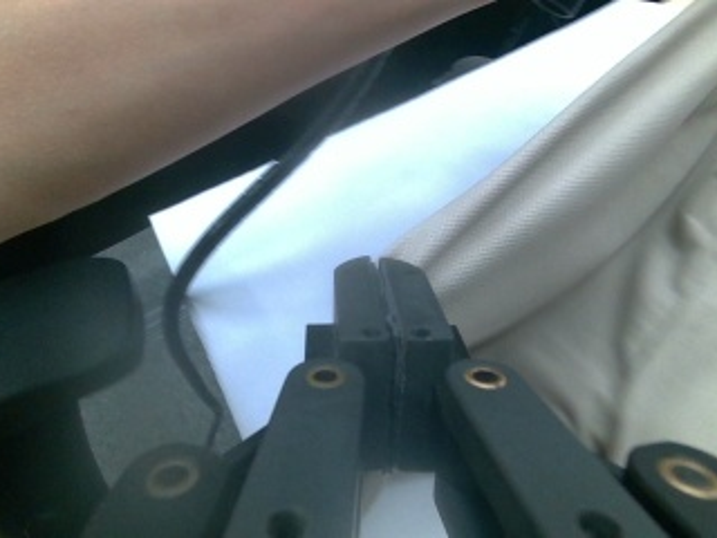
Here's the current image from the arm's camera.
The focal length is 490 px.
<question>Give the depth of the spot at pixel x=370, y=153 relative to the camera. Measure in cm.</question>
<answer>36.9 centimeters</answer>
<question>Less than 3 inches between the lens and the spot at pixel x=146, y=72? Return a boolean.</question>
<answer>False</answer>
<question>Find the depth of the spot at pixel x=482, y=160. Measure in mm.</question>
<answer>341 millimeters</answer>
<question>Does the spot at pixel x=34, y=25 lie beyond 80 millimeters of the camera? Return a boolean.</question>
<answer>True</answer>
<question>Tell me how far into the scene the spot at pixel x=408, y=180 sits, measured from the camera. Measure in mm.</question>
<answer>338 millimeters</answer>
